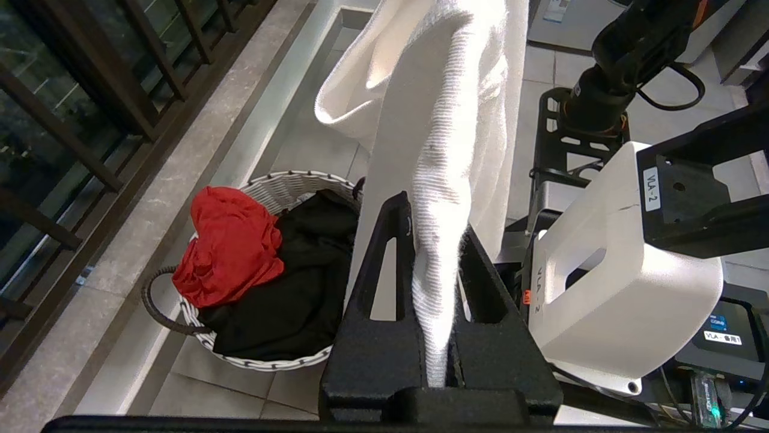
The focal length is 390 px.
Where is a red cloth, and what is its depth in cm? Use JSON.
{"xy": [231, 262], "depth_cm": 60.9}
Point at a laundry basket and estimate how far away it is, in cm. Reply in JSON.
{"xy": [276, 188], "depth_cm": 72.5}
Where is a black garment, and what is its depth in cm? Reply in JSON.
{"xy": [279, 325], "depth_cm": 60.8}
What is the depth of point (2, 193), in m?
0.549
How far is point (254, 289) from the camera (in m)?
0.619
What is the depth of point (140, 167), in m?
0.738
